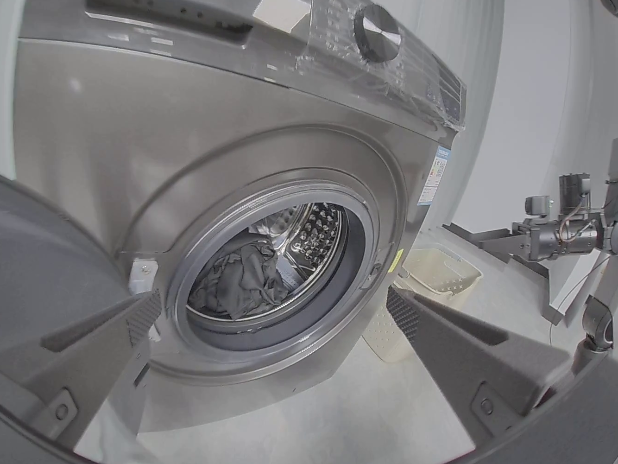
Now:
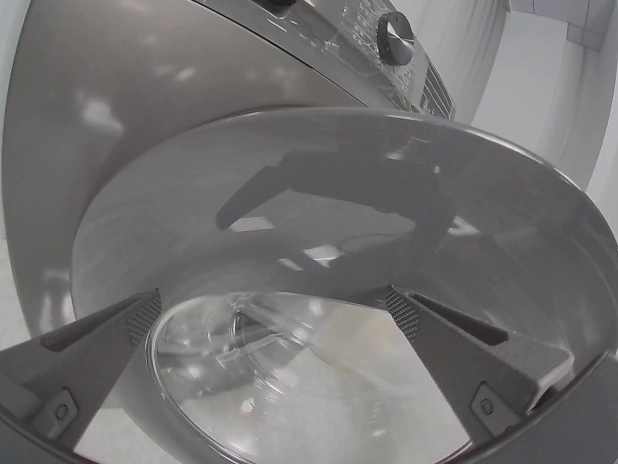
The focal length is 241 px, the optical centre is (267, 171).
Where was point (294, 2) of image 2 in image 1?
[252, 27]
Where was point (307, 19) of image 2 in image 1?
[271, 39]
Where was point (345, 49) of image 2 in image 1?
[321, 59]
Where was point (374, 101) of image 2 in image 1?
[368, 103]
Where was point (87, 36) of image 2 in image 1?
[67, 110]
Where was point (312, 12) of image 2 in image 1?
[273, 32]
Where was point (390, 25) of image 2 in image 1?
[367, 21]
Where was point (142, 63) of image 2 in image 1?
[121, 124]
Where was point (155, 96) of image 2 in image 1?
[140, 150]
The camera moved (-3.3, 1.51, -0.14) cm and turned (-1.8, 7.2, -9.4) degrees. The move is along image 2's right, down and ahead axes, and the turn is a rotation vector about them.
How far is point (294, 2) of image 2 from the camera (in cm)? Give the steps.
Match in image 1: (252, 27)
Lens distortion: too large to triangulate
Depth ≈ 16.5 cm
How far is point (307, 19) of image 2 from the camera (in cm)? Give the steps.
Match in image 1: (271, 39)
Lens distortion: too large to triangulate
Depth ≈ 17.7 cm
